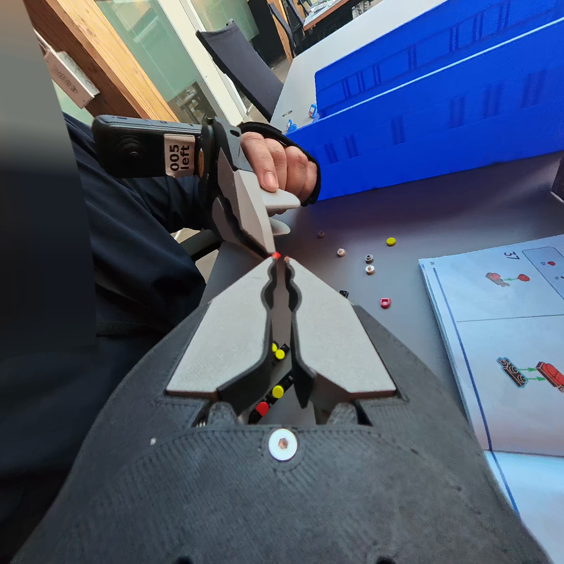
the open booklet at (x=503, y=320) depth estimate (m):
0.143
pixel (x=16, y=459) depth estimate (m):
0.184
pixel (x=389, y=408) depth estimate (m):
0.060
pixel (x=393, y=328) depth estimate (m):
0.187
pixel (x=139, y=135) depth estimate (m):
0.195
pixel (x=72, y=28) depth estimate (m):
0.635
